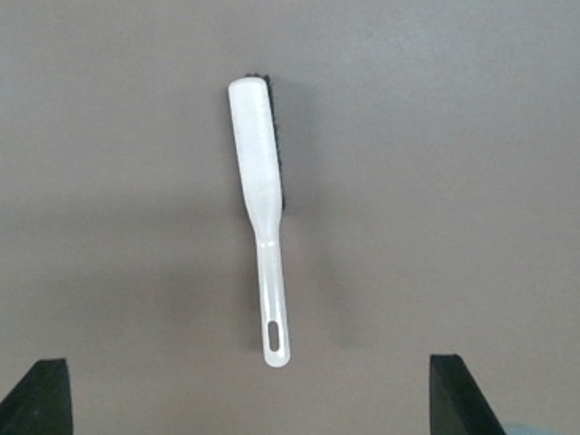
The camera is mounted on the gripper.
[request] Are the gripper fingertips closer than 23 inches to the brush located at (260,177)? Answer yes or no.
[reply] yes
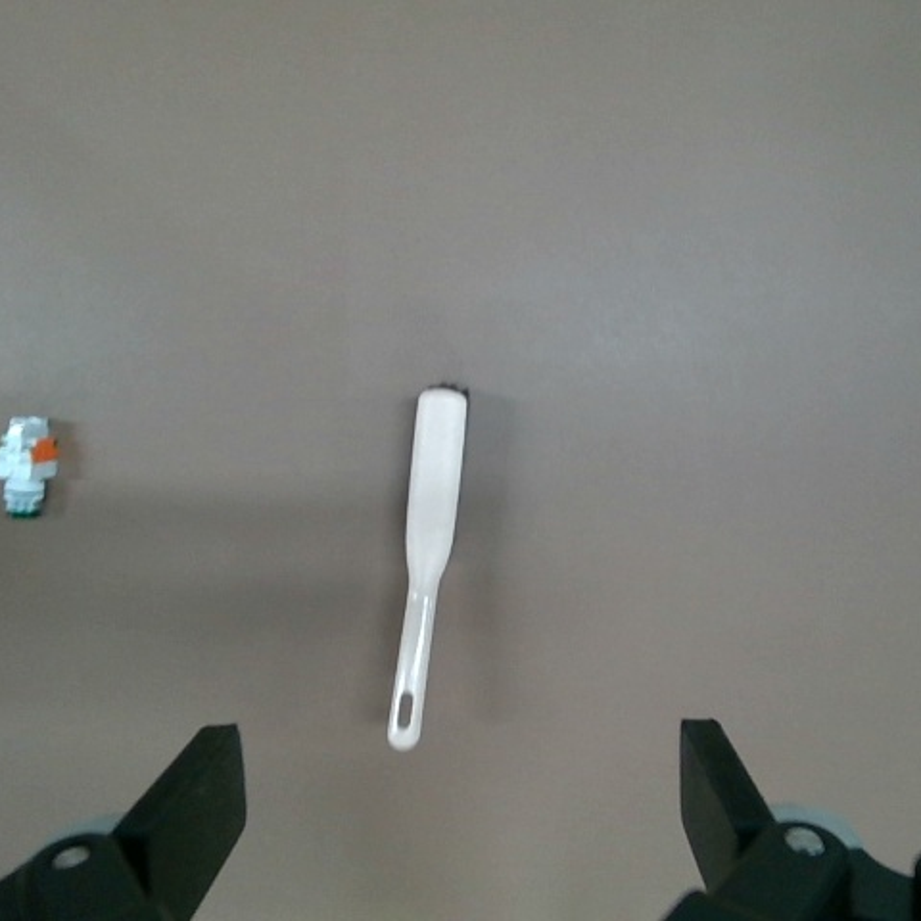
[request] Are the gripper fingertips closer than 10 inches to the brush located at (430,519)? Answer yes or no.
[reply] no
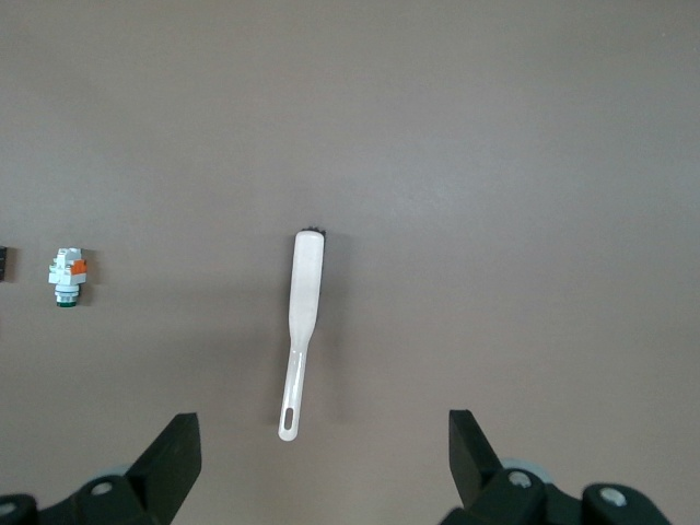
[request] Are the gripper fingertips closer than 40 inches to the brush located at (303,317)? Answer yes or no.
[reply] yes
